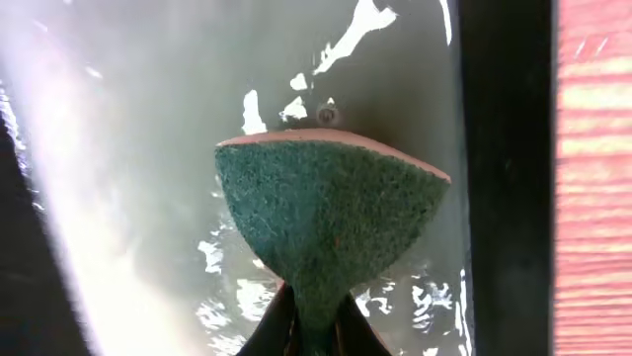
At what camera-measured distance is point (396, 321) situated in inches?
5.28

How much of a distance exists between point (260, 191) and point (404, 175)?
0.116 feet

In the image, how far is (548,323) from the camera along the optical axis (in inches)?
3.40

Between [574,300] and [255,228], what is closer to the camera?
[255,228]

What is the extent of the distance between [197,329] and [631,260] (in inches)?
7.07

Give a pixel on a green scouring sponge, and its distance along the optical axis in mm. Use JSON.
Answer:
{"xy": [326, 218], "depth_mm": 75}

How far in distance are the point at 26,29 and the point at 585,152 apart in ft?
0.683

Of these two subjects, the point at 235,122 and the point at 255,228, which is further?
the point at 235,122

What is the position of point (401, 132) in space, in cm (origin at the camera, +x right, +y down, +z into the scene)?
(3.2, -1.6, 11.6)

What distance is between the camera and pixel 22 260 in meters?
0.126

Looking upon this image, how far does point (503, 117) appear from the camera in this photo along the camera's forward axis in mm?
92

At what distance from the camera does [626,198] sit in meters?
0.117

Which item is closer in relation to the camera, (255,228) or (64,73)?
(255,228)

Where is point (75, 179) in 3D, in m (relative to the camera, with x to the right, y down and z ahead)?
(-0.097, 0.001, 0.130)

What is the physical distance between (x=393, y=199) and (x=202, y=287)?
100mm

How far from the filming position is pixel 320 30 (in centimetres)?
11.0

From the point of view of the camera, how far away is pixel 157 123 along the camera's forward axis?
122mm

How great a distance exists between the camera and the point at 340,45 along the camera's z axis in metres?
0.111
